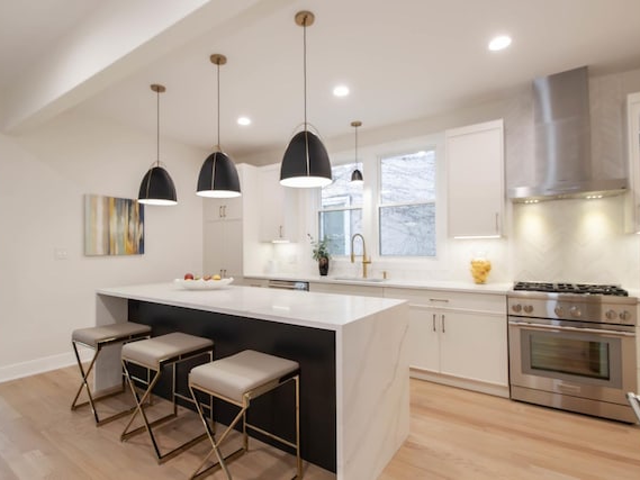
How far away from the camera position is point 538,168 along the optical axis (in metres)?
3.18

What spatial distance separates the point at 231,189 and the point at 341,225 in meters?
2.25

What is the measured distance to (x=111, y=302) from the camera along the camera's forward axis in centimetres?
306

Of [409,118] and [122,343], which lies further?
[409,118]

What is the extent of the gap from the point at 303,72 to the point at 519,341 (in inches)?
114

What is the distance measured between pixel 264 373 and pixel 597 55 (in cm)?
340

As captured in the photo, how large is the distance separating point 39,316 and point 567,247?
5.25 meters

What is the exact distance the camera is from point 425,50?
267cm

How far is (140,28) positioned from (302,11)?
98cm

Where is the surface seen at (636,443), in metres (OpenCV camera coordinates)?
(2.04, 1.31, 2.32)

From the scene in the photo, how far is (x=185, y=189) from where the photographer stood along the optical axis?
497 cm

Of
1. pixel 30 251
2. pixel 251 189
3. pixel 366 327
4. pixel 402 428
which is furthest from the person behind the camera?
pixel 251 189

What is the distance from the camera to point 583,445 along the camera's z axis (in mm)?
2295

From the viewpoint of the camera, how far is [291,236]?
4.90 meters

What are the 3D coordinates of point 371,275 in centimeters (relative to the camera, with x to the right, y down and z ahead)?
(63, 45, 435)

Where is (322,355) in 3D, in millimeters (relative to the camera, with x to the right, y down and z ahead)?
(10, 661, 1999)

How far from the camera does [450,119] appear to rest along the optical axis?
388 centimetres

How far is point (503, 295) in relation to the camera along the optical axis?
3006mm

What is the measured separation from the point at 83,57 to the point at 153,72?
62 centimetres

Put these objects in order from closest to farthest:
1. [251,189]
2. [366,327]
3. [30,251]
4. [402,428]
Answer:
[366,327], [402,428], [30,251], [251,189]

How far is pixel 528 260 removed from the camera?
3.47 meters

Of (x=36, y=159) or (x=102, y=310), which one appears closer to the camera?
(x=102, y=310)

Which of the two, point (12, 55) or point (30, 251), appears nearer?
point (12, 55)
